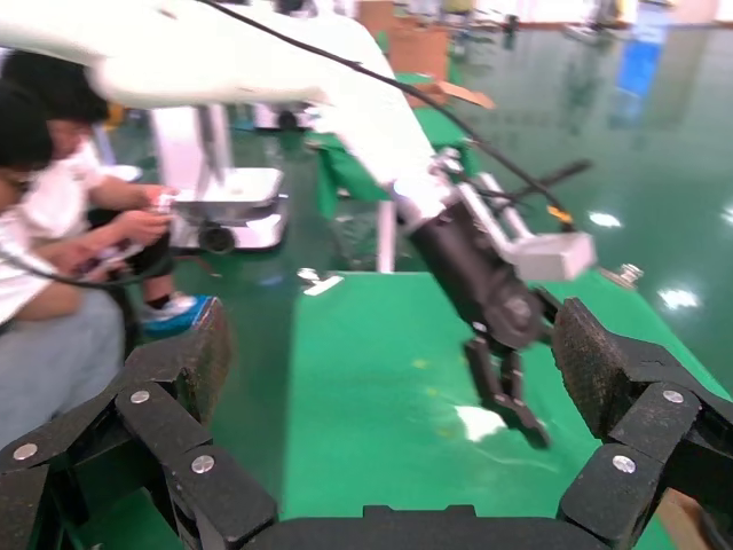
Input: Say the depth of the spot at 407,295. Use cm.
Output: 85.2
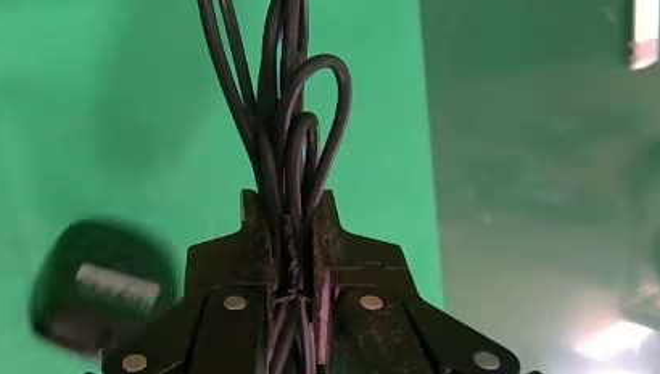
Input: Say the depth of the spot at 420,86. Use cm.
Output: 42.5
